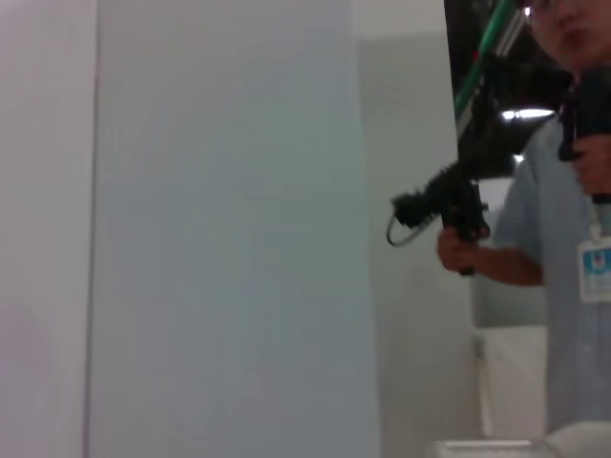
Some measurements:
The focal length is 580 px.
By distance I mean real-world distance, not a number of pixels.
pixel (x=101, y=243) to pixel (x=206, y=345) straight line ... 211 mm
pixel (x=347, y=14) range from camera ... 860 mm
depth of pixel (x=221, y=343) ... 794 mm
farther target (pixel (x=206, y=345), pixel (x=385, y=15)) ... pixel (x=385, y=15)
